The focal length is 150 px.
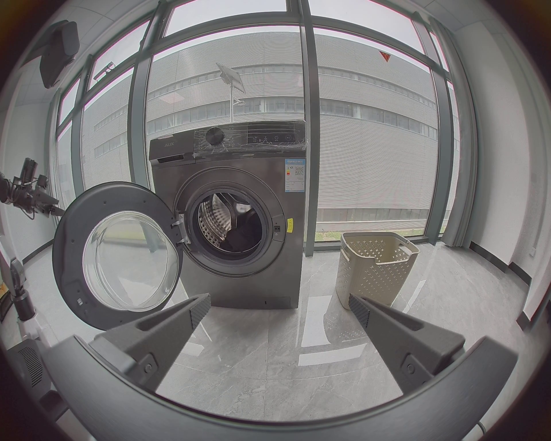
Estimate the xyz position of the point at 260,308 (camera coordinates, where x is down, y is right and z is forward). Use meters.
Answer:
(0.450, -0.080, 0.698)

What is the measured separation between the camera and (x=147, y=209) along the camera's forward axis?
401mm

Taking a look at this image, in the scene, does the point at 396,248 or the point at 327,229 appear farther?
the point at 327,229

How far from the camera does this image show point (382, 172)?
3.392 feet

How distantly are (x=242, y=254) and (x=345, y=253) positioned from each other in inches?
19.06

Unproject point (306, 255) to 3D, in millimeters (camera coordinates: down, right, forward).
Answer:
(289, 249, 1187)

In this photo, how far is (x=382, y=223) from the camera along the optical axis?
4.057 ft

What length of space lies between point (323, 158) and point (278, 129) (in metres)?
0.679

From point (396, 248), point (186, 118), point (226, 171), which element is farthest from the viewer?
point (186, 118)

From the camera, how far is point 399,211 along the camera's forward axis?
118.7 cm

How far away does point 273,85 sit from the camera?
882mm

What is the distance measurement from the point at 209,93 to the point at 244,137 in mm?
959

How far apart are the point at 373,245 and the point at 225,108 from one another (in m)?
1.391

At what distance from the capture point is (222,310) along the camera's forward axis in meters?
0.699

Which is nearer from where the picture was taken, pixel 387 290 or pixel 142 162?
pixel 387 290

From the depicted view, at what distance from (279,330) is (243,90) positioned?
60.38 inches

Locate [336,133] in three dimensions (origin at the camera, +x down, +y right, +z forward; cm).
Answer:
(-62.7, 43.1, 93.6)

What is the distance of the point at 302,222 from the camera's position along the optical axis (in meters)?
0.536

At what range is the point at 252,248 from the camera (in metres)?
0.647

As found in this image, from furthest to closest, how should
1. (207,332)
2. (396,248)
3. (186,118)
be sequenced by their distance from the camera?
(186,118)
(396,248)
(207,332)

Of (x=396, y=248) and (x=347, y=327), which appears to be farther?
(x=396, y=248)

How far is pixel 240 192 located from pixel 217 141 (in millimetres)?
189

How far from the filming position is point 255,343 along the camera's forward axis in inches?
21.03
